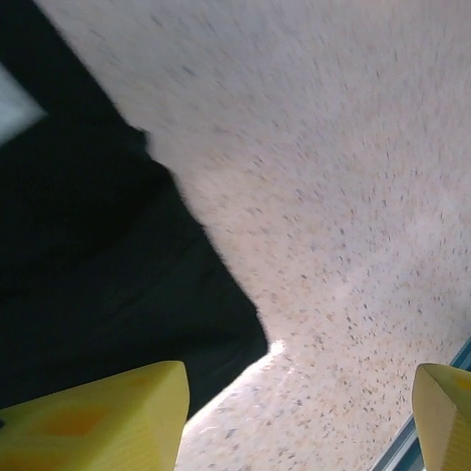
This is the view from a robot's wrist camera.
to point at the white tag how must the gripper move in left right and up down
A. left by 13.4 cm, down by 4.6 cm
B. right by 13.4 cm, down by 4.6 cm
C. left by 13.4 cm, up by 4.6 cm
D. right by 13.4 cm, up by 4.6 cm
C
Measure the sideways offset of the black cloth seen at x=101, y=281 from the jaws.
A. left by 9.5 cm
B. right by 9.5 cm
A
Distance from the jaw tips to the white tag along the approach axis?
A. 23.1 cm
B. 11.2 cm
B
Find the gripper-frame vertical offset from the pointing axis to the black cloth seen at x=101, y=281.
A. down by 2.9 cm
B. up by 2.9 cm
A
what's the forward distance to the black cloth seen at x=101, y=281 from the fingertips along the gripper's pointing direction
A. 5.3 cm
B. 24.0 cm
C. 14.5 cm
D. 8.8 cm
D
